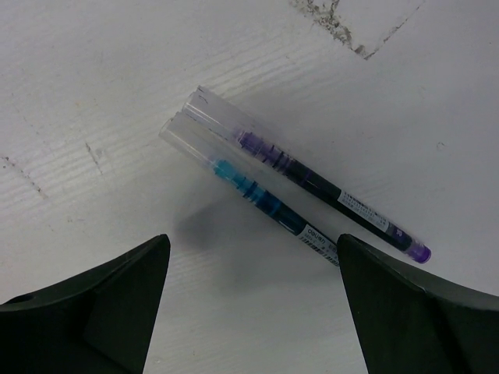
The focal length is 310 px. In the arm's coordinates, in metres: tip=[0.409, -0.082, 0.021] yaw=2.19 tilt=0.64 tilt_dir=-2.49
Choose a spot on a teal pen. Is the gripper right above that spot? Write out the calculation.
Teal pen: pixel (261, 201)
Spot straight below the gripper: (253, 222)
Offset right in the picture ≈ 0.004 m
Offset up in the picture ≈ 0.013 m
Picture right, in the arm's axes = (cos(yaw), sin(yaw)) = (cos(2.19), sin(2.19)) = (-0.580, 0.814)
Picture up, in the arm's axes = (-sin(yaw), cos(yaw)) = (-0.814, -0.580)
Move = offset right * picture right + offset up * picture up = 0.004 * (-0.580, 0.814) + 0.013 * (-0.814, -0.580) = (-0.013, -0.004) m
Target = tip + move = (0.409, -0.082) + (-0.013, -0.004) = (0.396, -0.086) m
Length of the move = sqrt((-0.013)^2 + (-0.004)^2) = 0.014 m
Lined up (within 0.02 m)? 0.014 < 0.02, so yes
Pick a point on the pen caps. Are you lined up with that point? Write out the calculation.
Pen caps: pixel (195, 144)
Spot straight below the gripper: (253, 222)
Offset right in the picture ≈ -0.027 m
Offset up in the picture ≈ 0.040 m
Picture right, in the arm's axes = (cos(yaw), sin(yaw)) = (cos(2.19), sin(2.19)) = (-0.580, 0.814)
Picture up, in the arm's axes = (-sin(yaw), cos(yaw)) = (-0.814, -0.580)
Move = offset right * picture right + offset up * picture up = -0.027 * (-0.580, 0.814) + 0.040 * (-0.814, -0.580) = (-0.017, -0.045) m
Target = tip + move = (0.409, -0.082) + (-0.017, -0.045) = (0.392, -0.127) m
Length of the move = sqrt((-0.017)^2 + (-0.045)^2) = 0.048 m
Lined up (within 0.02 m)? 0.048 >= 0.02, so no
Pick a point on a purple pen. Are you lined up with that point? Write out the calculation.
Purple pen: pixel (312, 181)
Spot straight below the gripper: (253, 222)
Offset right in the picture ≈ 0.029 m
Offset up in the picture ≈ 0.024 m
Picture right, in the arm's axes = (cos(yaw), sin(yaw)) = (cos(2.19), sin(2.19)) = (-0.580, 0.814)
Picture up, in the arm's axes = (-sin(yaw), cos(yaw)) = (-0.814, -0.580)
Move = offset right * picture right + offset up * picture up = 0.029 * (-0.580, 0.814) + 0.024 * (-0.814, -0.580) = (-0.036, 0.010) m
Target = tip + move = (0.409, -0.082) + (-0.036, 0.010) = (0.373, -0.072) m
Length of the move = sqrt((-0.036)^2 + 0.010^2) = 0.037 m
Lined up (within 0.02 m)? 0.037 >= 0.02, so no
